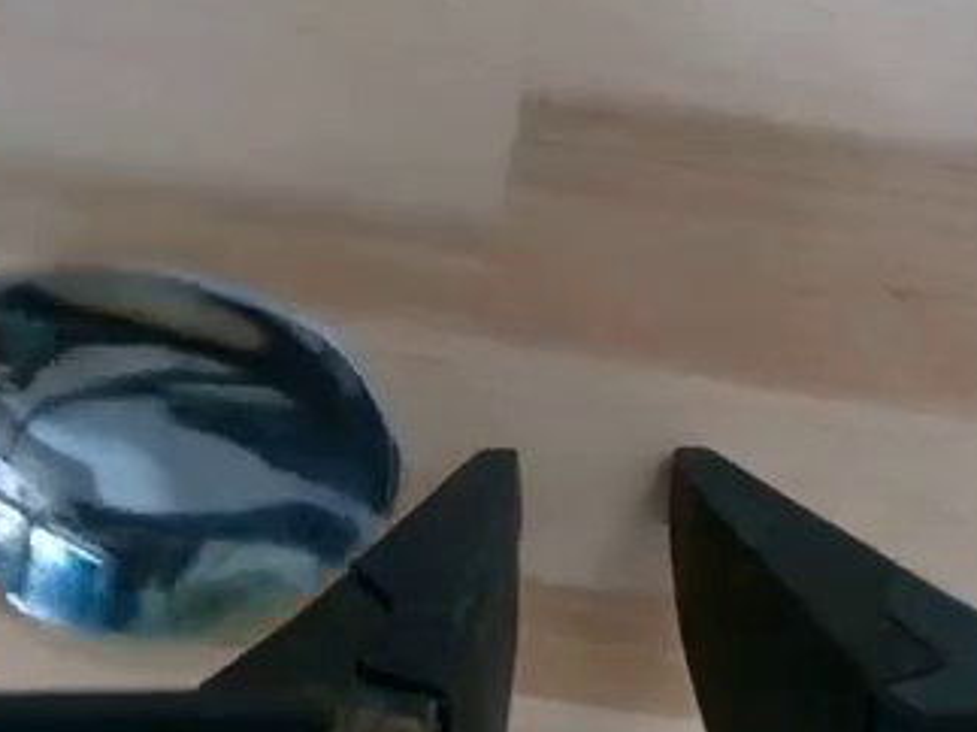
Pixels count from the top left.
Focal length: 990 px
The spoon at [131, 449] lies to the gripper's left.
